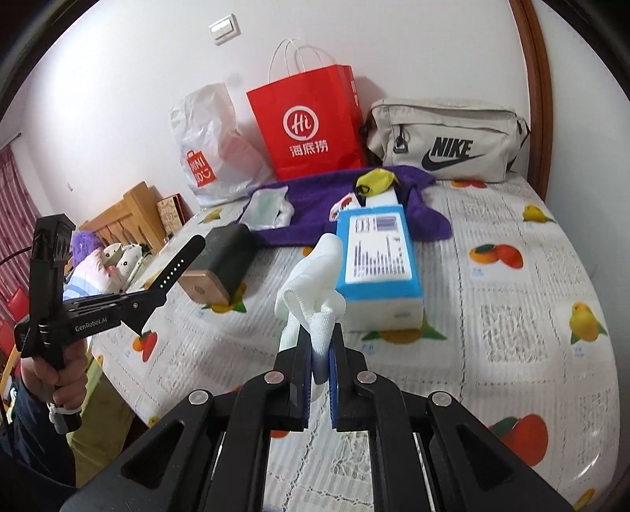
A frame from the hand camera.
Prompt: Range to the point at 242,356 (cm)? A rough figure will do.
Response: 26 cm

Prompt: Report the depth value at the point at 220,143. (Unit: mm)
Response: 490 mm

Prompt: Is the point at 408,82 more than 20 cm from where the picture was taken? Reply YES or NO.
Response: YES

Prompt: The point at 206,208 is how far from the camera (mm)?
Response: 662 mm

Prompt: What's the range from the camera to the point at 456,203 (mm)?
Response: 383 mm

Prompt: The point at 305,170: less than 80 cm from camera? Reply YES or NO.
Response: YES

